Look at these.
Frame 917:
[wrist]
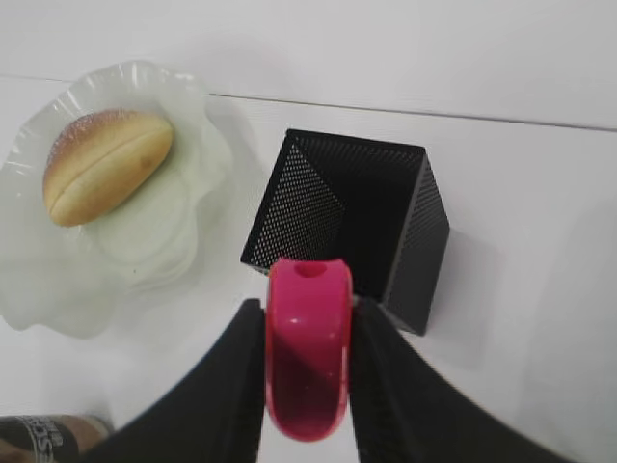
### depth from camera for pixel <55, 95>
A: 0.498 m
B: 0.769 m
A

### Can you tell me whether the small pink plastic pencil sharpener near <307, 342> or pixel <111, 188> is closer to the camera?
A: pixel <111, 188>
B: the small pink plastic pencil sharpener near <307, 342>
B

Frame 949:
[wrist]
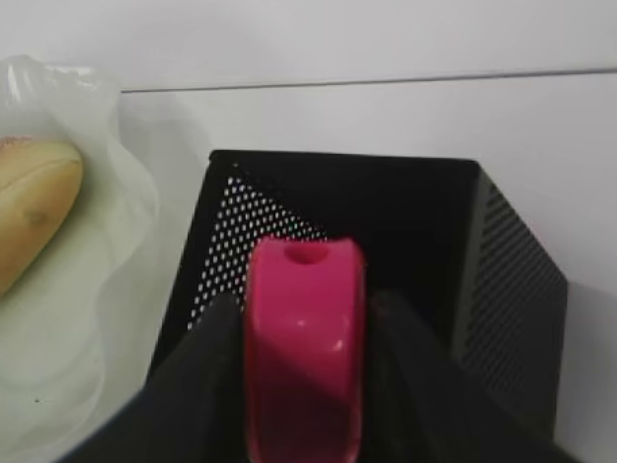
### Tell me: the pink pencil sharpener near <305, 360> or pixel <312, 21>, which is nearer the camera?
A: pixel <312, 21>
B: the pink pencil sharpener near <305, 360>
B

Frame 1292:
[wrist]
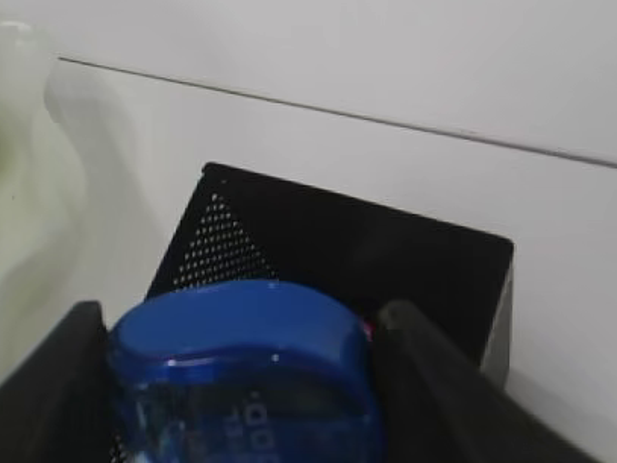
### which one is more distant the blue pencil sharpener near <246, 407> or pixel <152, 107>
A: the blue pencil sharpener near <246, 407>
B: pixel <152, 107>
B

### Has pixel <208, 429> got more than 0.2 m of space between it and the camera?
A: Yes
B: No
B

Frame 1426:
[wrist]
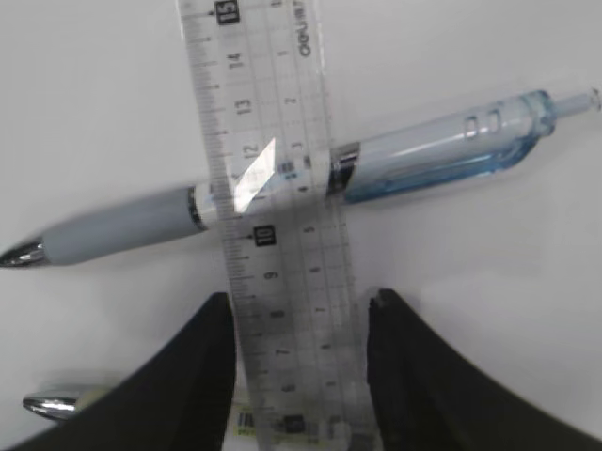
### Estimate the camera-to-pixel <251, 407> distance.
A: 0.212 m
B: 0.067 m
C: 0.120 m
C

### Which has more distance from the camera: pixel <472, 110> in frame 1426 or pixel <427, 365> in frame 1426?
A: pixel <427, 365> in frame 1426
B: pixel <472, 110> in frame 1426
B

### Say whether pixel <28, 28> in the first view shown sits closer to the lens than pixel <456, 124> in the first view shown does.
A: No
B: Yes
A

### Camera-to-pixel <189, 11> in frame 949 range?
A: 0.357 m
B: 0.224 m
A

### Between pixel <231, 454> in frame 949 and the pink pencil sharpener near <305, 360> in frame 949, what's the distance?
0.018 m

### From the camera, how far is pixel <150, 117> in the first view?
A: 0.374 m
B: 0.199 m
A

